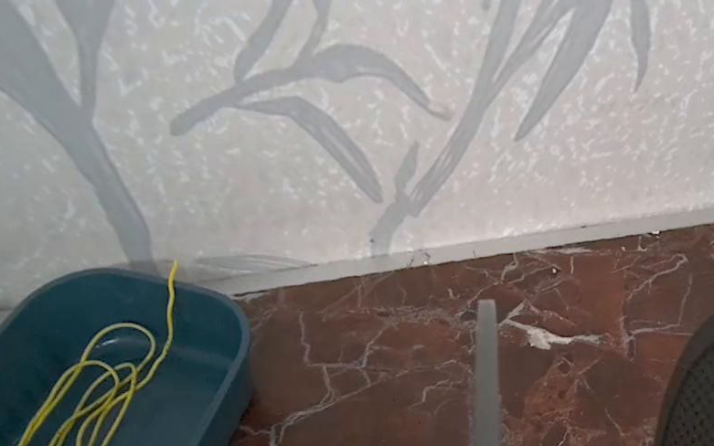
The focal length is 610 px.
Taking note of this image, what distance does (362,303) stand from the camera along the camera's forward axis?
55.2 centimetres

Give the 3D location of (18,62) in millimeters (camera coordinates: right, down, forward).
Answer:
(-210, -89, 487)

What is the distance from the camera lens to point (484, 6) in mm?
494

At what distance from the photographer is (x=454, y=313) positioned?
537 millimetres

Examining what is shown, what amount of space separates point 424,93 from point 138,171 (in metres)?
0.23

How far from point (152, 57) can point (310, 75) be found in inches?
4.12

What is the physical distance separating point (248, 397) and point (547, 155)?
33.4cm

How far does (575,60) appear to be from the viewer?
526mm

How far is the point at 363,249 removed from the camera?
61.6 cm

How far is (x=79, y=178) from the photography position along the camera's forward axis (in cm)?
54.2

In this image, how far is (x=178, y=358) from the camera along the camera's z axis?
0.51 meters

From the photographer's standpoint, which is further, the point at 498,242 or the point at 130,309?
the point at 498,242

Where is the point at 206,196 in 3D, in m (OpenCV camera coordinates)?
(-0.118, -0.015, 0.564)

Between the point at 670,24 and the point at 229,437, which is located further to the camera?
the point at 670,24

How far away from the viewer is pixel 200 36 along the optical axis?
48.8 cm

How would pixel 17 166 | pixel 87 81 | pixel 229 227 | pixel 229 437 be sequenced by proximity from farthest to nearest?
pixel 229 227
pixel 17 166
pixel 87 81
pixel 229 437

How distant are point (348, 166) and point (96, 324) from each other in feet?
0.74

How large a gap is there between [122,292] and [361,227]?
0.670ft

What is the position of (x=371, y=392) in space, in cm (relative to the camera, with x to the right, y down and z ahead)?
(1.2, 12.6, 48.6)

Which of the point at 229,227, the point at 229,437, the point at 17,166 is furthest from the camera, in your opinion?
the point at 229,227

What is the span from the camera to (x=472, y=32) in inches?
19.85

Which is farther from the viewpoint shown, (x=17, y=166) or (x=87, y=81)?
(x=17, y=166)

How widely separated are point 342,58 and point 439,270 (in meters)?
0.19
